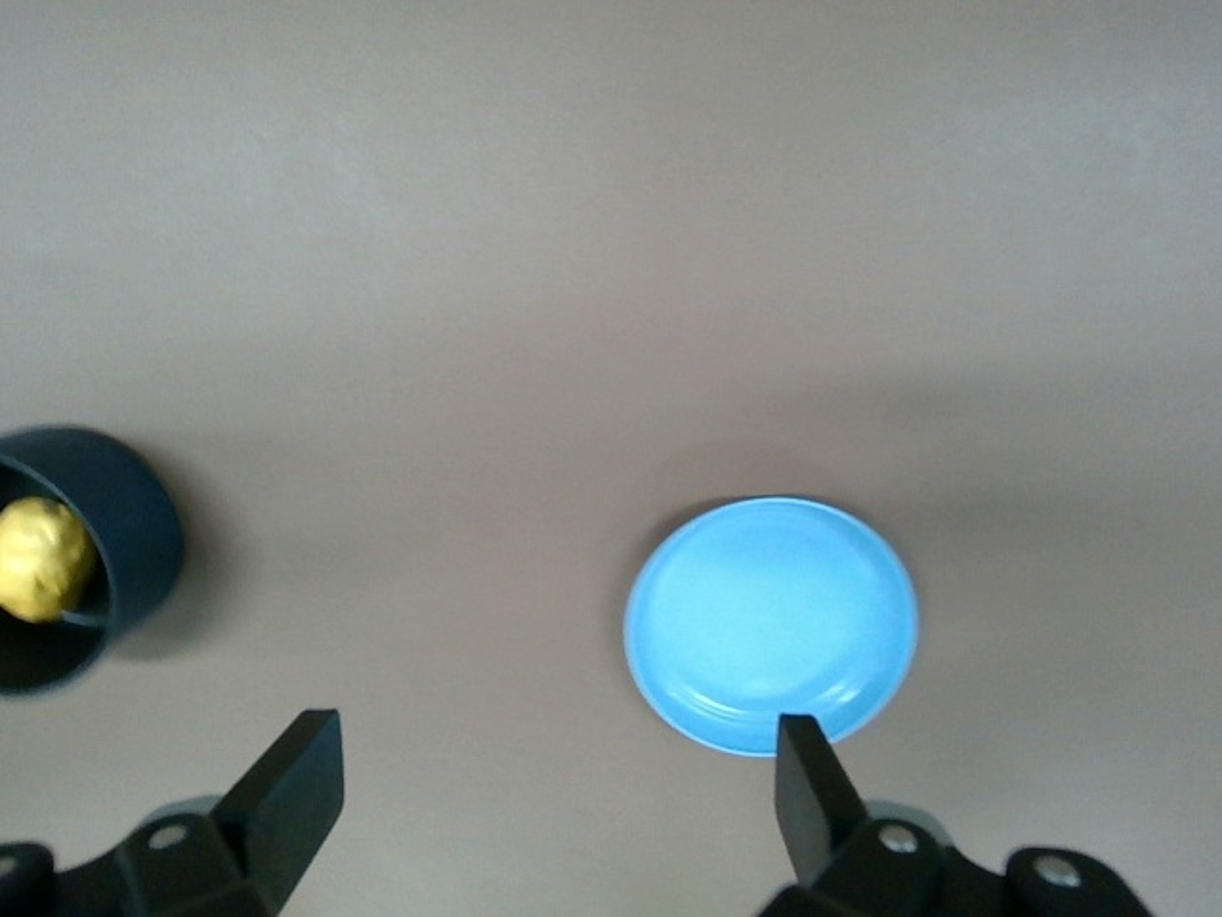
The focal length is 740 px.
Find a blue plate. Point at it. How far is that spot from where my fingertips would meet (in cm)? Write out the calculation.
Where the fingertips would meet: at (567, 730), depth ≈ 16.4 cm
Blue plate: at (774, 606), depth ≈ 52.4 cm
Ahead = object depth - fingertip depth = 52.4 - 16.4 = 36.0 cm
Right of the fingertips ≈ 12.3 cm
Down from the fingertips ≈ 4.3 cm
Total distance = √(ahead² + right² + down²) = √(36.0² + 12.3² + 4.3²) = 38.3 cm
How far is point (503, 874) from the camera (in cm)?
60.1
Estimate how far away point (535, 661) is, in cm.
55.1
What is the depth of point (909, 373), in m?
0.487
